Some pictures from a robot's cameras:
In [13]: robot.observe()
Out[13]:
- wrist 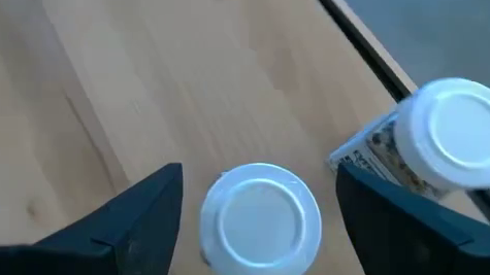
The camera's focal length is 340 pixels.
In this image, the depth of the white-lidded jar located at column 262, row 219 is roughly 0.122 m.
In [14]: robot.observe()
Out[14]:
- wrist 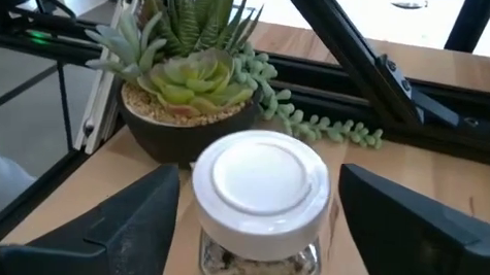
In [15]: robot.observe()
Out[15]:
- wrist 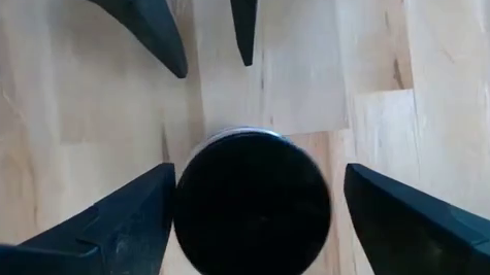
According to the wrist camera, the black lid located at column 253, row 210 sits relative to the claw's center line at 0.011 m down.
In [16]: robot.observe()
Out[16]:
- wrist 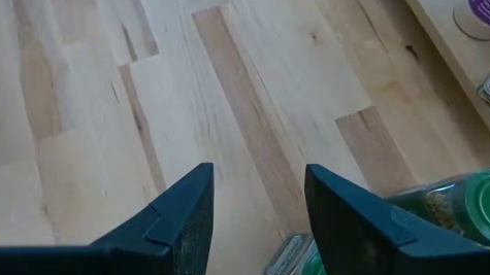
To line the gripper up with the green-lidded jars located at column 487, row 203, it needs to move 0.137 m right.
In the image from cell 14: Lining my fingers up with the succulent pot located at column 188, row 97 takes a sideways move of 0.035 m left.
